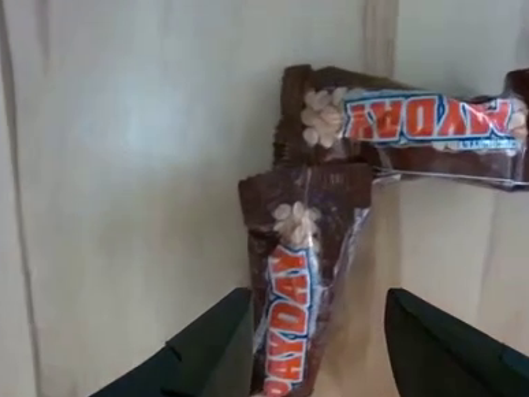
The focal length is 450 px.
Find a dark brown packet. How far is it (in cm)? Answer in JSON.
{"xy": [524, 170], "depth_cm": 14.7}
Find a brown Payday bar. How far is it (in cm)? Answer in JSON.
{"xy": [305, 204], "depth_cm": 13.9}
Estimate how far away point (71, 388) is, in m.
0.173
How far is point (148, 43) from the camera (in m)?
0.147
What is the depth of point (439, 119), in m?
0.135
